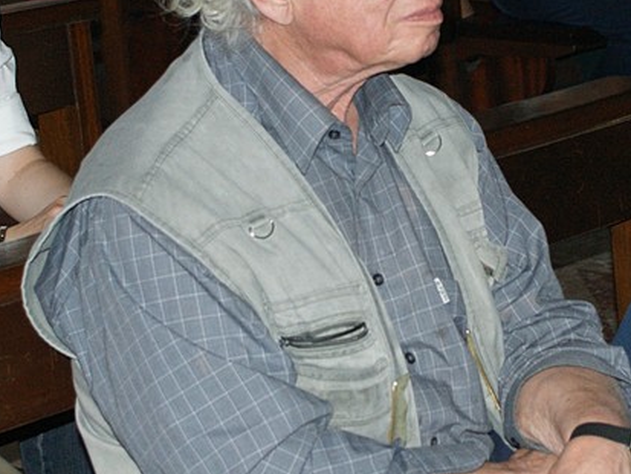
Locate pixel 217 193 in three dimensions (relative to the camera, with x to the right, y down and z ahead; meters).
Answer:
(-0.09, -0.04, 1.72)

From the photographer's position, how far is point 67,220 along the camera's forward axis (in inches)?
68.0

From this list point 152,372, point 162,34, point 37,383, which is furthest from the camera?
point 162,34

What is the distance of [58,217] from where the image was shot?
1744 millimetres

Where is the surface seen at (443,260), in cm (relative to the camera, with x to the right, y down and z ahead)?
(14, 3, 191)

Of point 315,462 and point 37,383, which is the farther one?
point 37,383

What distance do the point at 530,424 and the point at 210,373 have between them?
0.44m

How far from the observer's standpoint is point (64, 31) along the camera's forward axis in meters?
3.45

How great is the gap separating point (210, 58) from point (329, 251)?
9.8 inches

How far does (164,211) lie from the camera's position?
168 centimetres

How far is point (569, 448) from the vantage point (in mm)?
1793

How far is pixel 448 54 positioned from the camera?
14.8 ft

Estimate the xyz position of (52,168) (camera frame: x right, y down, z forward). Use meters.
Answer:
(-0.41, -0.11, 2.87)

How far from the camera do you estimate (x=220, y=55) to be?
186 centimetres

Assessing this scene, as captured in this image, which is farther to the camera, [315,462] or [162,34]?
[162,34]

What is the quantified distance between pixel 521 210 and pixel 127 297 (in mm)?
571

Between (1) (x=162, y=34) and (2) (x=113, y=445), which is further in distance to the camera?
(1) (x=162, y=34)

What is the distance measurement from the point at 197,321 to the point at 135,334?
0.19 ft

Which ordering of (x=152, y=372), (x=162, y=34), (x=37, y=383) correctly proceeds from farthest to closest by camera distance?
(x=162, y=34)
(x=37, y=383)
(x=152, y=372)

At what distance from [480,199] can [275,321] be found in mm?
358

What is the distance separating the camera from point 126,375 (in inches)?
65.2

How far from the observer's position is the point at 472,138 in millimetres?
2022
